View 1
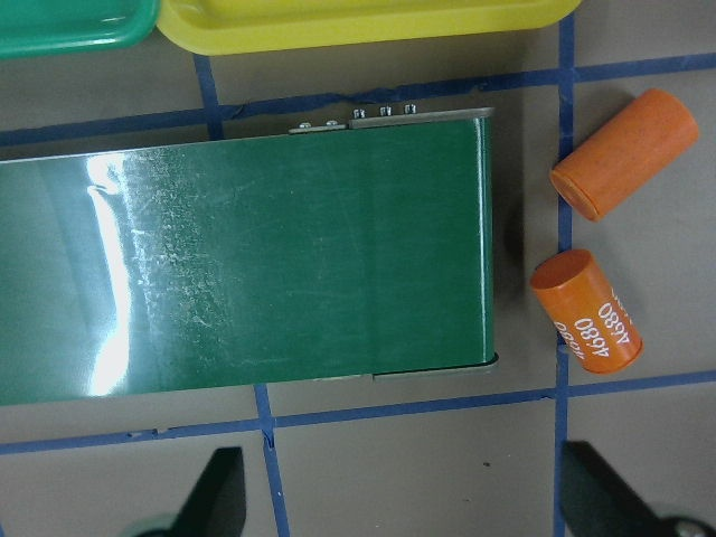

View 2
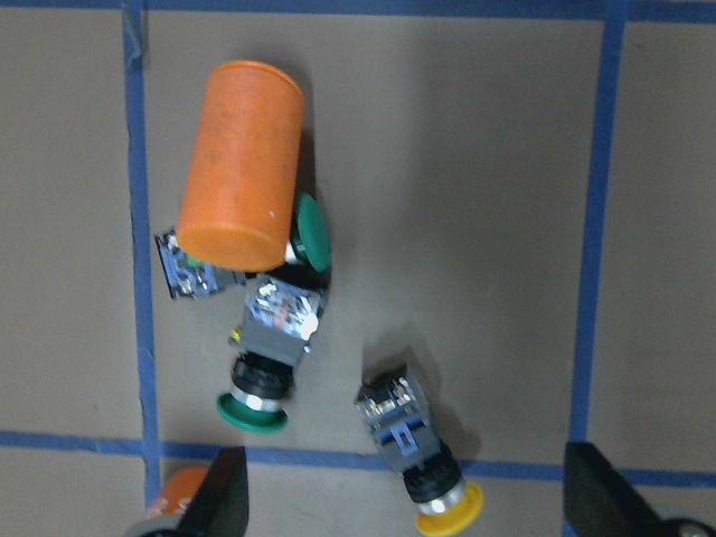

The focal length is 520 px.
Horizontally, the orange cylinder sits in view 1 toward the right.
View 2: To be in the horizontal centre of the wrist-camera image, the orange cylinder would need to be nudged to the right.
